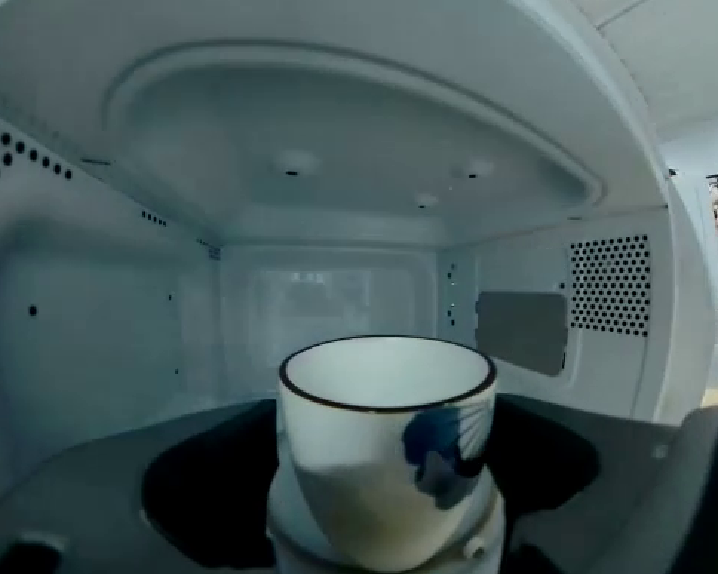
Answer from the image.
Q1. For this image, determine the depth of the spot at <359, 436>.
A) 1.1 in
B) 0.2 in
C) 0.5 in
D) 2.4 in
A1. D

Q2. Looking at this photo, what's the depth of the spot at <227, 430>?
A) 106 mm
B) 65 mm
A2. B

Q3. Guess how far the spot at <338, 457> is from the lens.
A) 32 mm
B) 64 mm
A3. B

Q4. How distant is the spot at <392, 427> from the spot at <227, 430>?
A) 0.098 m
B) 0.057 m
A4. B

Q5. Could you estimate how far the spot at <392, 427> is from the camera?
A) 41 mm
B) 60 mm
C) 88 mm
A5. B

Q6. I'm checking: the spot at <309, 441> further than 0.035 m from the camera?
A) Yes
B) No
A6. A

